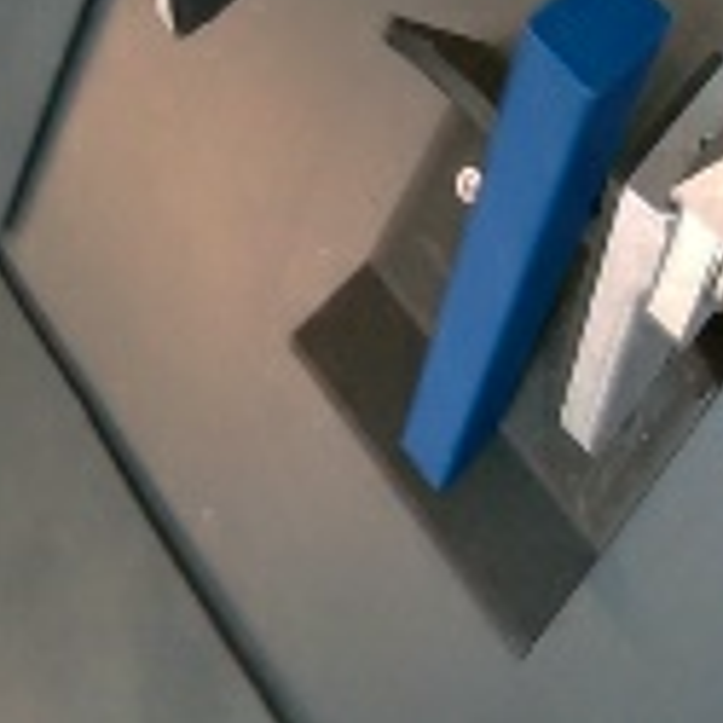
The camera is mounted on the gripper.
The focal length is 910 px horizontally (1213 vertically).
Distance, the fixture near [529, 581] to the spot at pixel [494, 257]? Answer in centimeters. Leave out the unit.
10.8
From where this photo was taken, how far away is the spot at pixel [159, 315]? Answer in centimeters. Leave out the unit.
42.0
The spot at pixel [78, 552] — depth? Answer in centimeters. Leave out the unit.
41.9
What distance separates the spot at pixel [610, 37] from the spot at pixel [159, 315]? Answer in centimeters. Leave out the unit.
26.9
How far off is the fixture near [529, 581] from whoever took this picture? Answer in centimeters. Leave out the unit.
31.2
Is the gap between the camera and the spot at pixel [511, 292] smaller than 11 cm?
no
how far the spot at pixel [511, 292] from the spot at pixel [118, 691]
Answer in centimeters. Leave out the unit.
24.9
